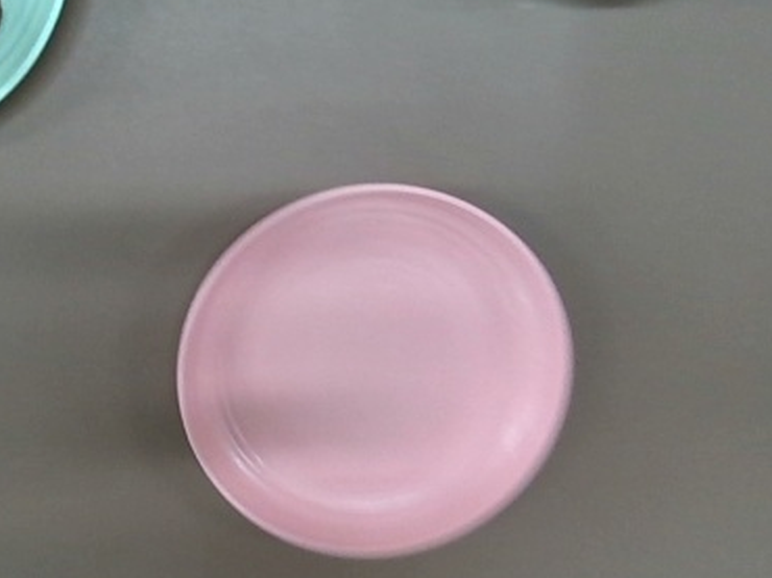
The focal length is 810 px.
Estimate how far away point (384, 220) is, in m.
0.39
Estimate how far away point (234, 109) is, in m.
0.39
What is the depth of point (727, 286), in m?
0.42
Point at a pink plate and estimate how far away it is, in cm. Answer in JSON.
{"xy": [376, 368], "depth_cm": 42.8}
